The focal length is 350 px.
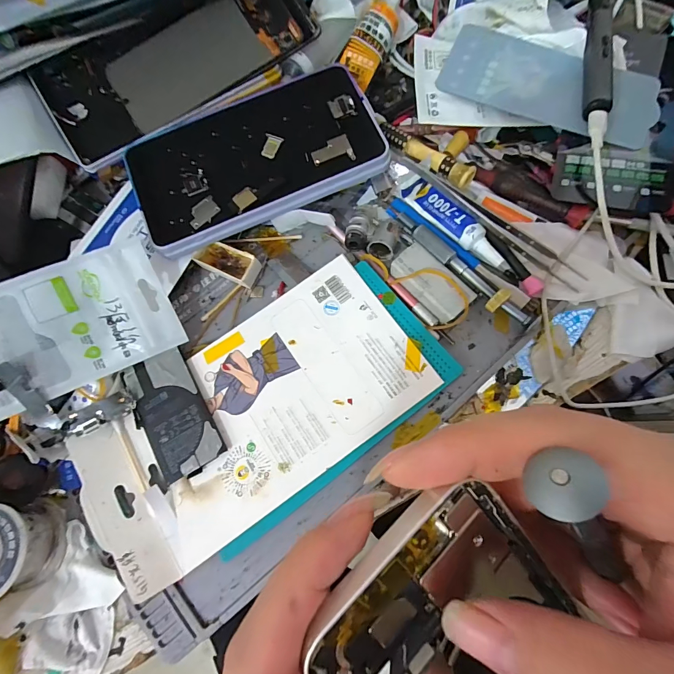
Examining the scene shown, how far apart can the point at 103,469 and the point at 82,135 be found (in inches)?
10.35

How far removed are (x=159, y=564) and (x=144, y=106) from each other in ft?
1.12

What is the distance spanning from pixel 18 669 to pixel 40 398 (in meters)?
0.16

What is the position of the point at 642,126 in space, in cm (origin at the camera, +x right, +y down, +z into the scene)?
(22.5, -15.5, 26.0)

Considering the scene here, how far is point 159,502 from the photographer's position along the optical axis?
22.6 cm

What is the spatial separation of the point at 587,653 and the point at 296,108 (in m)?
0.34

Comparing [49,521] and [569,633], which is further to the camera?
[49,521]

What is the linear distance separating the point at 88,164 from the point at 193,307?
14.4 cm

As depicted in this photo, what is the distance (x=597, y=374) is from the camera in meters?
0.25

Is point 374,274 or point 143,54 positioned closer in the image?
point 374,274

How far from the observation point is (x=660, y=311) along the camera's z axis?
251 mm

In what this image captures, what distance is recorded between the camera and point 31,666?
213 millimetres

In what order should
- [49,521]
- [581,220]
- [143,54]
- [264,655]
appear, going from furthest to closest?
[143,54], [581,220], [49,521], [264,655]

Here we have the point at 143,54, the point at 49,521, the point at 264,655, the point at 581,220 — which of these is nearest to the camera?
the point at 264,655

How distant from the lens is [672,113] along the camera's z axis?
26.2cm

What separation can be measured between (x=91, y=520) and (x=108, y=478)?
25mm

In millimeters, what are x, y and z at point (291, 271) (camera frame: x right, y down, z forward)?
(-35, -51, 278)

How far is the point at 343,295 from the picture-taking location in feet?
0.86

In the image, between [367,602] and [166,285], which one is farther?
[166,285]

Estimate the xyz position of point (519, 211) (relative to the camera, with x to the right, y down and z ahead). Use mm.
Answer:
(140, -96, 271)

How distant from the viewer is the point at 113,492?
0.749 feet

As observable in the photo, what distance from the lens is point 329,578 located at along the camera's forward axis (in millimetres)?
97

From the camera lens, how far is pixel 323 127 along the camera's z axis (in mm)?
276
